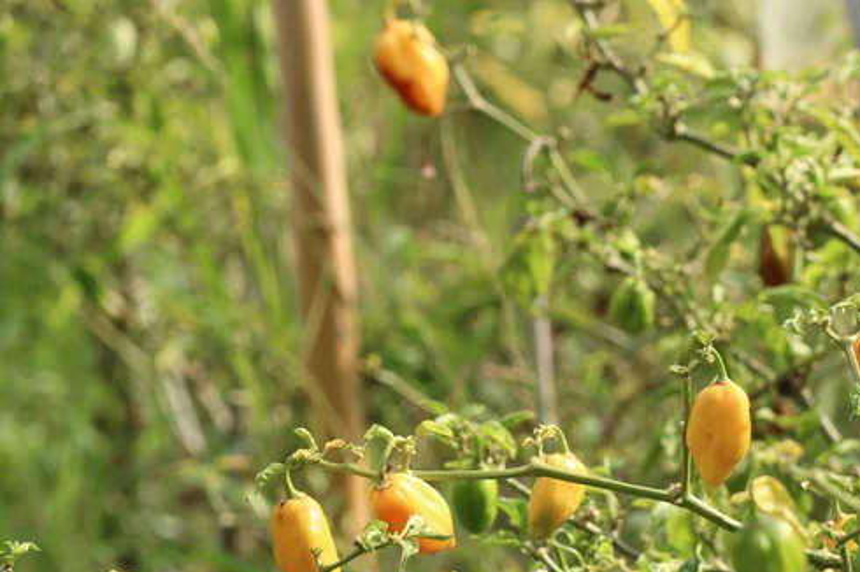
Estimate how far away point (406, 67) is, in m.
2.262
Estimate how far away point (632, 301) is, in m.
2.118
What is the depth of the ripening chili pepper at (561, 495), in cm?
182.5
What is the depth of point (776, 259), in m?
2.187
